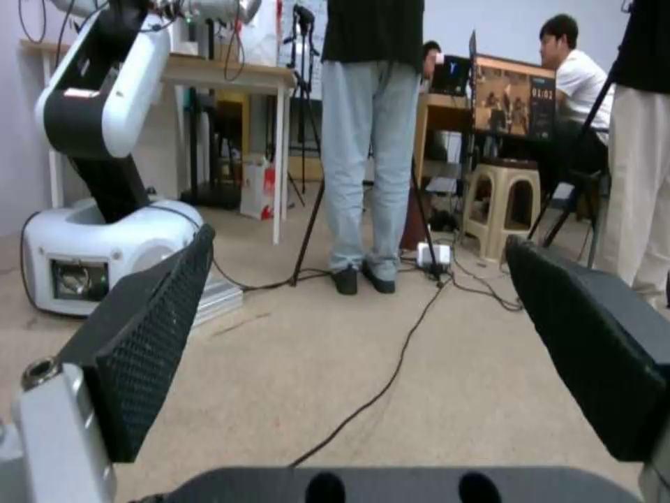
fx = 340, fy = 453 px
The dark monitor screen at (x=516, y=93) is how far from the camera?
Options: 181 centimetres | 678 centimetres | 94 centimetres | 351 centimetres
181 centimetres

Which is the far one, point (x=186, y=454) or point (x=37, y=82)?
Options: point (x=37, y=82) | point (x=186, y=454)
point (x=37, y=82)

Find the real distance, not the image one, between point (x=596, y=45) and the dark monitor screen at (x=516, y=93).
Options: 934 centimetres | 294 centimetres | 432 centimetres | 635 centimetres
294 centimetres

Estimate the camera's range to point (x=453, y=251).
Options: 97 centimetres | 197 centimetres
197 centimetres

How far does the camera sit from point (x=49, y=161)?
Options: 377 centimetres | 178 centimetres | 1689 centimetres | 799 centimetres
178 centimetres

What's the depth to point (x=596, y=45)?
Options: 374 centimetres | 790 centimetres
374 centimetres

